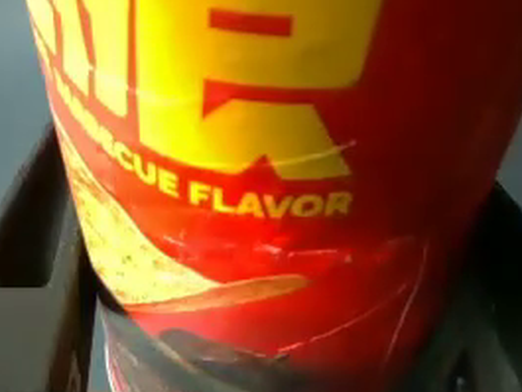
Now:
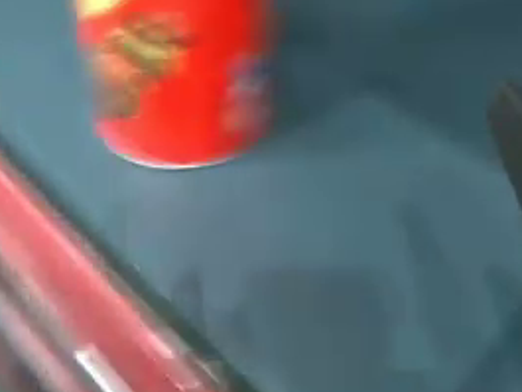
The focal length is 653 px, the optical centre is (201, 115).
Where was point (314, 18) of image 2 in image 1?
out of view
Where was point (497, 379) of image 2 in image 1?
out of view
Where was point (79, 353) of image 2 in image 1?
out of view
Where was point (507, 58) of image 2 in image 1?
out of view
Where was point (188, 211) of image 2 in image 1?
out of view
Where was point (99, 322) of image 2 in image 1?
out of view
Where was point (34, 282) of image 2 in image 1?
out of view
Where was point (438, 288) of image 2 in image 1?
out of view
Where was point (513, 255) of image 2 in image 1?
out of view
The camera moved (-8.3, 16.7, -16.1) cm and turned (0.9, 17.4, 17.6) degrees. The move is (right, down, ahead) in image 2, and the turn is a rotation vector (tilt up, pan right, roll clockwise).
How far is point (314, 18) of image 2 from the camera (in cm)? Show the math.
Same point in image 1: out of view, so can't triangulate
Depth by eye ~ 31.4 cm
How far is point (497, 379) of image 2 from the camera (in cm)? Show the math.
Same point in image 1: out of view, so can't triangulate
Depth by eye ~ 19.7 cm
